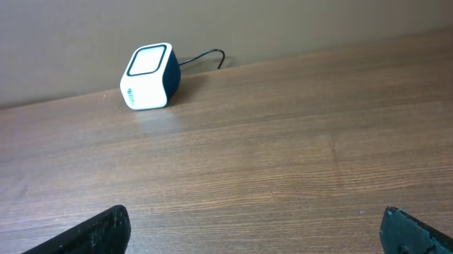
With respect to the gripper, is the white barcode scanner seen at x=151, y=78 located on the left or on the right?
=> The white barcode scanner seen at x=151, y=78? left.
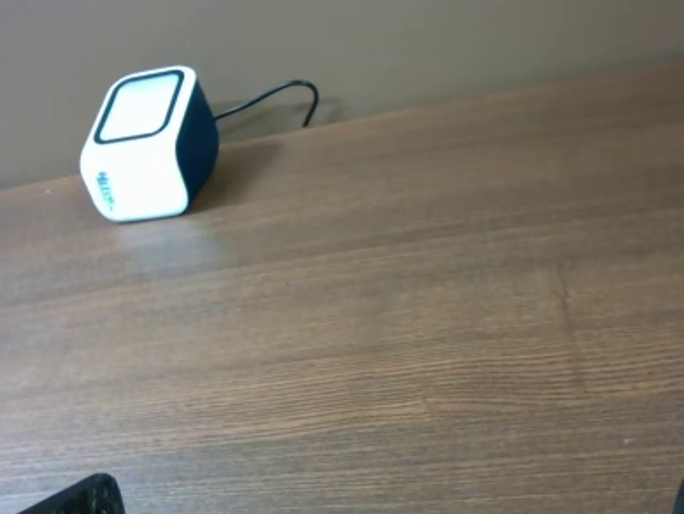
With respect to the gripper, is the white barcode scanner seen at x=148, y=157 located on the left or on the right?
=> The white barcode scanner seen at x=148, y=157? left.
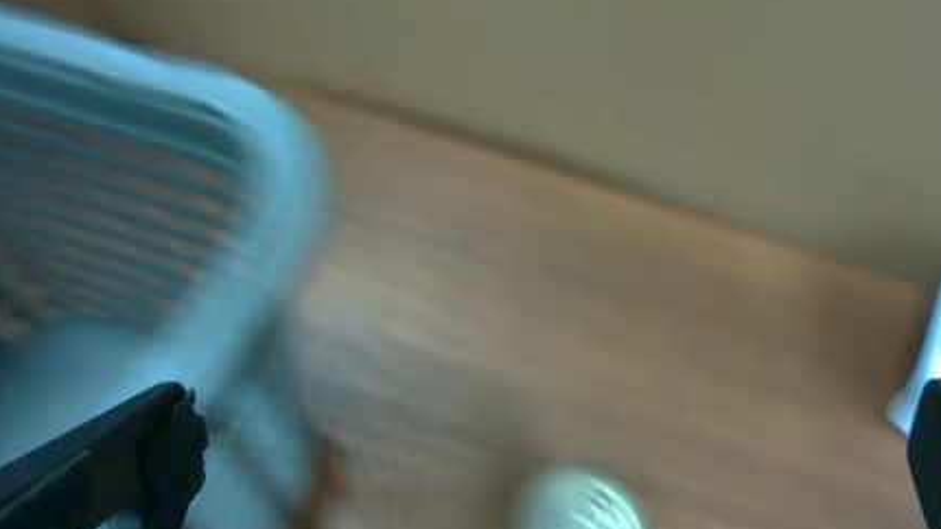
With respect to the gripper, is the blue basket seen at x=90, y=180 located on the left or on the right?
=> The blue basket seen at x=90, y=180? left.
